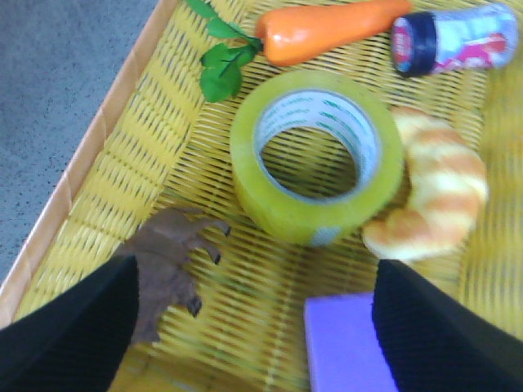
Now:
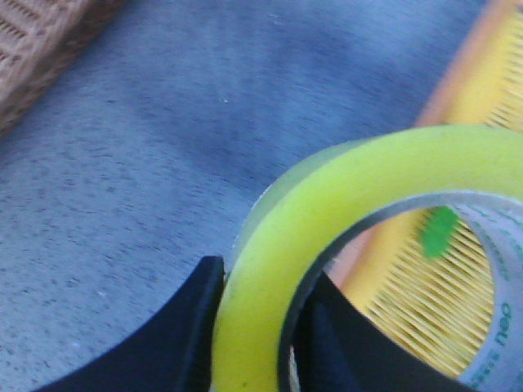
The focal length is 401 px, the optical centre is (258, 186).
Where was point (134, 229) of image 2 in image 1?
out of view
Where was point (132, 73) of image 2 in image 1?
out of view
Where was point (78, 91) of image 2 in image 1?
out of view
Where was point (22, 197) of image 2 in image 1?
out of view
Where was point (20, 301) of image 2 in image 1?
out of view
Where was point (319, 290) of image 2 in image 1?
on the gripper
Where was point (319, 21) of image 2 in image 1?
out of view
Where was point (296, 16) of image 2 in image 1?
out of view
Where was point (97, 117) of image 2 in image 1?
out of view
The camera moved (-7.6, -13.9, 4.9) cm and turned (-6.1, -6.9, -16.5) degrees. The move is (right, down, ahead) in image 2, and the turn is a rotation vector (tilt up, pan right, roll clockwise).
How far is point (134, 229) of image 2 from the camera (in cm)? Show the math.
Match in image 1: out of view, so can't triangulate
Depth by eye ≈ 28.2 cm
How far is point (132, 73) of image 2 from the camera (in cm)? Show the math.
Match in image 1: out of view, so can't triangulate
Depth by eye ≈ 31.1 cm
